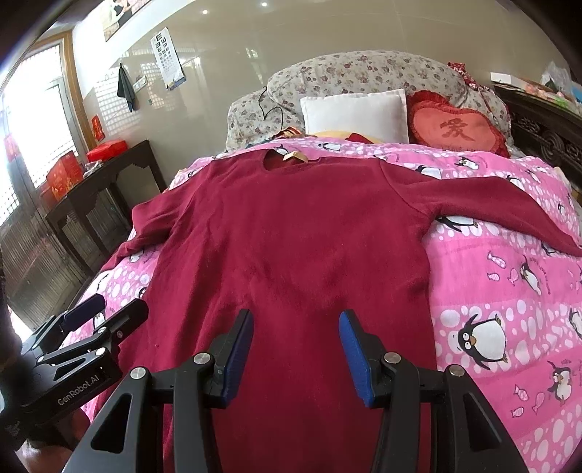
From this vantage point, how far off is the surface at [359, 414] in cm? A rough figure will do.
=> The surface at [359, 414] sits about 13 centimetres away.
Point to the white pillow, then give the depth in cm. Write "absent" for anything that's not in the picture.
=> [354, 112], 65 centimetres
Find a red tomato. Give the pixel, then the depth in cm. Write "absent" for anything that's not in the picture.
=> absent
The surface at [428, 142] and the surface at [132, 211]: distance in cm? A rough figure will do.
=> I'd say 91 centimetres.
